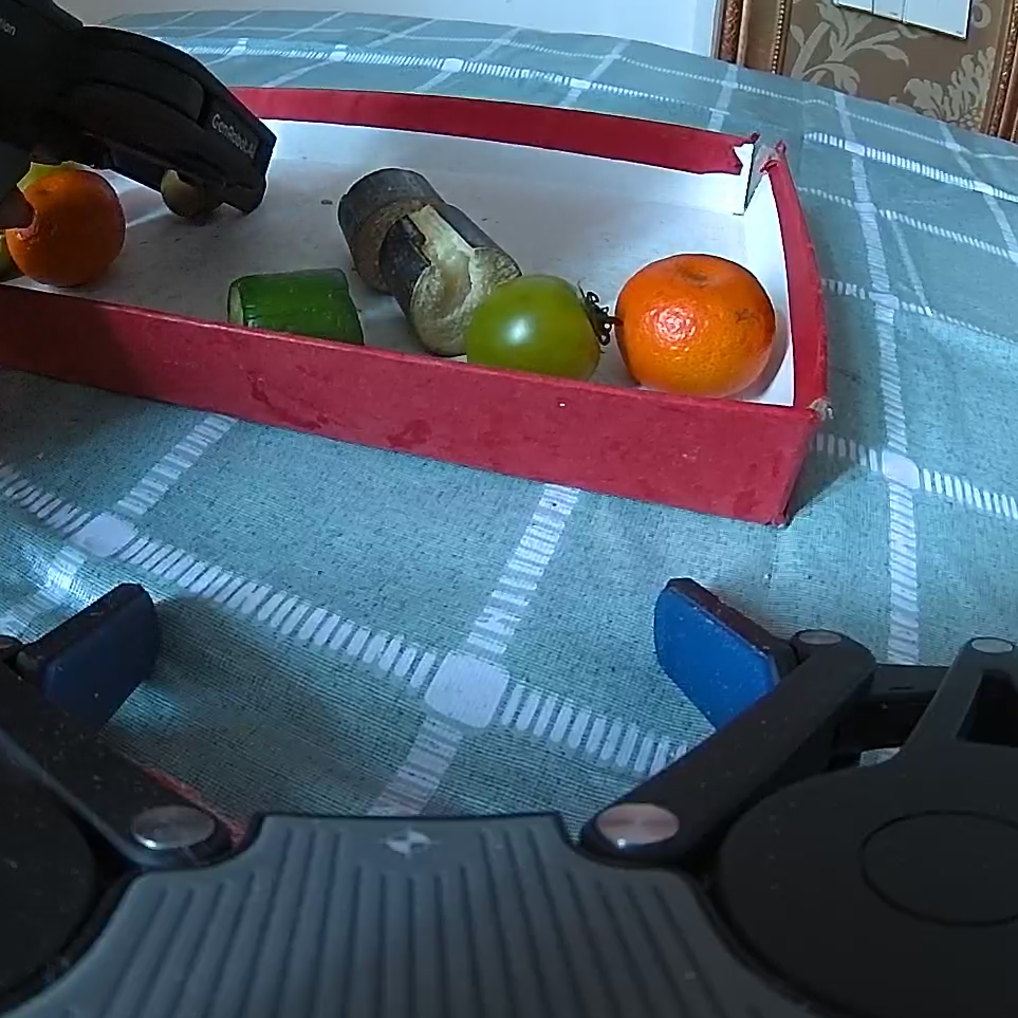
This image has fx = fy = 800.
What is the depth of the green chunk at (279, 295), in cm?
21.0
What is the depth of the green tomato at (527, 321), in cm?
20.2
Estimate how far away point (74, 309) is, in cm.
19.6
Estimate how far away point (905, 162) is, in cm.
39.8
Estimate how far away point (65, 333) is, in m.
0.204
